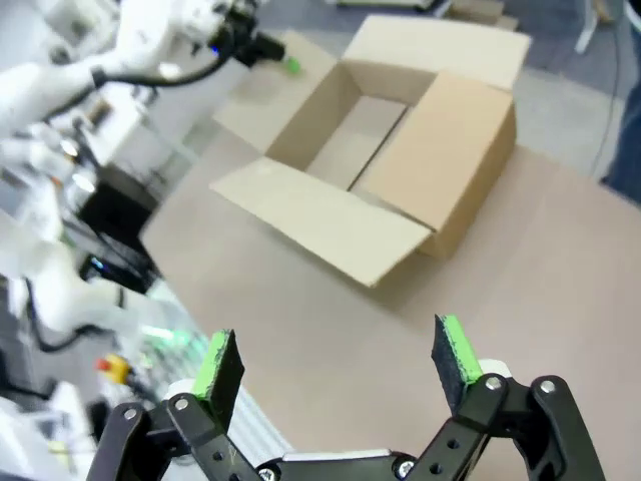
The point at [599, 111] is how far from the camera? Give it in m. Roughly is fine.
Roughly 1.24 metres from the viewpoint.
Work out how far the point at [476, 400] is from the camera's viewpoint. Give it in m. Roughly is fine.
It's about 0.09 metres away.
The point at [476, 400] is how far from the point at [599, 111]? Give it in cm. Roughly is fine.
They're about 183 centimetres apart.
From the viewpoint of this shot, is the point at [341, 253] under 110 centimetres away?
yes
